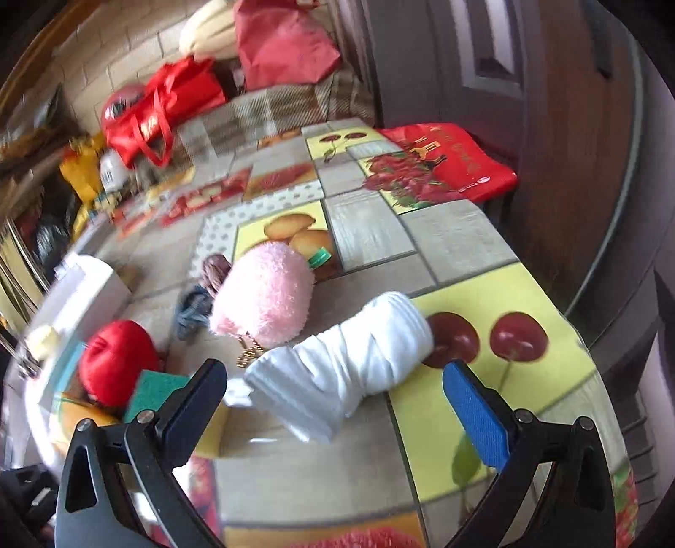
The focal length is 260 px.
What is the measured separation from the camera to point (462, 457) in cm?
9.2

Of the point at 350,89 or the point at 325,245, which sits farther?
the point at 350,89

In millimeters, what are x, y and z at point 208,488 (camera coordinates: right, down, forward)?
(-71, 114, 99)

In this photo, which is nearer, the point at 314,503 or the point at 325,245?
the point at 314,503

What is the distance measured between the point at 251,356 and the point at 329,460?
0.274 feet

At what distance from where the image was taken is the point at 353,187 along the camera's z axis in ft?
0.902

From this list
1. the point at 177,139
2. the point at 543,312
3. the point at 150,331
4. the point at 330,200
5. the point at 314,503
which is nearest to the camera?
the point at 314,503

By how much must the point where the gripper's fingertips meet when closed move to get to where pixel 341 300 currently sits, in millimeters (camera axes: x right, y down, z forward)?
(3, -27, 46)

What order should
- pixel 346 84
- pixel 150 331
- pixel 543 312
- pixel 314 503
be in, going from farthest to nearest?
pixel 346 84 → pixel 150 331 → pixel 543 312 → pixel 314 503

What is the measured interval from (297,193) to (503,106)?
45.7 cm

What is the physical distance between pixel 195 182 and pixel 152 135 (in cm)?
31.3

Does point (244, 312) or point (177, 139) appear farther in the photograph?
point (177, 139)

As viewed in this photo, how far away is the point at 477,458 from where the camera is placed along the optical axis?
3.52 inches

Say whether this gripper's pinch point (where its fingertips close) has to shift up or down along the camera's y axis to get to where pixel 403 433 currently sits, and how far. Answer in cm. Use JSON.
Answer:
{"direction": "down", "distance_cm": 3.6}

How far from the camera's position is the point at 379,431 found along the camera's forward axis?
113 millimetres

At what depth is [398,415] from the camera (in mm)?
116

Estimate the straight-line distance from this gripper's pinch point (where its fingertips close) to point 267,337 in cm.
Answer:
4.0

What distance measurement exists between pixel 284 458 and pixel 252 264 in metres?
0.114

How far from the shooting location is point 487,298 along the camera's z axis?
0.147 meters

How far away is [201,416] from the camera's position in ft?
0.257

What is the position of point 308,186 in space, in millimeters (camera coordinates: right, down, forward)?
(-32, -121, 300)

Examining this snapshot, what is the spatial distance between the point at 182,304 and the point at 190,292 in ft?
0.039

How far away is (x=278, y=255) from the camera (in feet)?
0.517

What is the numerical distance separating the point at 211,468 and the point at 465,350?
0.527 ft

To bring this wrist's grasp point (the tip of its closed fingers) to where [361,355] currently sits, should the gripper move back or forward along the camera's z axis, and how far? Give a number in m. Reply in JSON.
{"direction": "back", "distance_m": 0.018}

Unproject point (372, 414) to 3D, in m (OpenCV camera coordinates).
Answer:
(0.019, 0.065, 0.120)

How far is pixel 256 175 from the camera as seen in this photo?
0.374 metres
